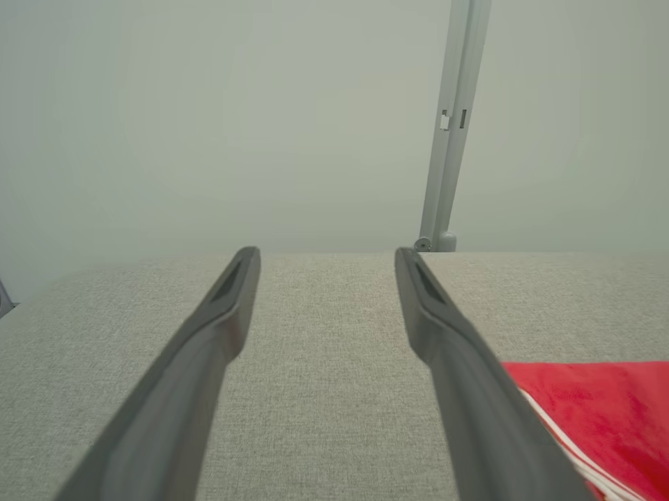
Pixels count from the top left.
- point (152, 80) range from camera: 22.5 inches
- farther target (point (436, 163), point (290, 262)): point (436, 163)
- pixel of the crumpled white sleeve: no crumpled white sleeve visible
- garment (x, y): (644, 418)
